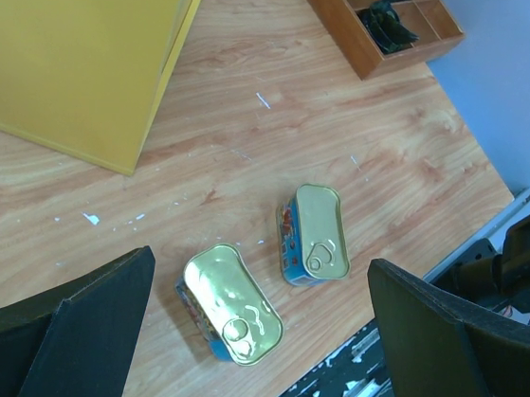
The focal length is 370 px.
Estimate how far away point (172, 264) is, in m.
0.348
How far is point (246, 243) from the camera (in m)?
0.388
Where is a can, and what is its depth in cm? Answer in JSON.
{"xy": [223, 298], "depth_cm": 30.7}
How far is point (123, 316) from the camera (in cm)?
12.0
